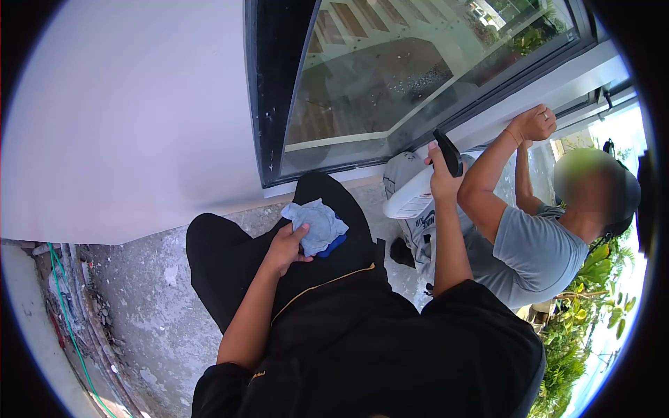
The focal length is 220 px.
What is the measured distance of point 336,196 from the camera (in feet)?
2.010

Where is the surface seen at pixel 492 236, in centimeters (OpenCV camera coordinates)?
(32.7, 6.1, 32.4)

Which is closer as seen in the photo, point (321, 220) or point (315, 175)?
point (321, 220)

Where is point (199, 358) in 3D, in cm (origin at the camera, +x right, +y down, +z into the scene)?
(-53.5, 64.8, 61.4)

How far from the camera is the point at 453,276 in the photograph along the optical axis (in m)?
0.330

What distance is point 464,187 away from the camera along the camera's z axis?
384 mm

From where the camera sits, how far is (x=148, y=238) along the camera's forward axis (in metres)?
0.632

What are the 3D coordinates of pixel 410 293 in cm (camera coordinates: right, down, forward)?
(39.3, 40.9, 88.2)

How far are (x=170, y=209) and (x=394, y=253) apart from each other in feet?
3.126

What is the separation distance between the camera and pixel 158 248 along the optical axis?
2.095 feet

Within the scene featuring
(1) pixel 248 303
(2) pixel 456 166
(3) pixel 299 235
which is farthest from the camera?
(3) pixel 299 235

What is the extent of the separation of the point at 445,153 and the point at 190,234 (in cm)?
57.7

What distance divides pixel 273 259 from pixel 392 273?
0.638 m

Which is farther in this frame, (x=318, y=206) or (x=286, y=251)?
(x=318, y=206)

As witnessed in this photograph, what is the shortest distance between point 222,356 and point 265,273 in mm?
204

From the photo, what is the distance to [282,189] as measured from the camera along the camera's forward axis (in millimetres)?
655

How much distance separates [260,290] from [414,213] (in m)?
0.394

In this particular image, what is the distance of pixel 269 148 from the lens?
1.220 ft

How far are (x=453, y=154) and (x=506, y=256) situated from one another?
0.736ft

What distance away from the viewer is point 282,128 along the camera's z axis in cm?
30.9

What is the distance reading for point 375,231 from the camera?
0.871 m

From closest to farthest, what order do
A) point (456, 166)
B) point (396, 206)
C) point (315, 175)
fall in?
point (456, 166) → point (396, 206) → point (315, 175)

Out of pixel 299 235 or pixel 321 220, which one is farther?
pixel 321 220
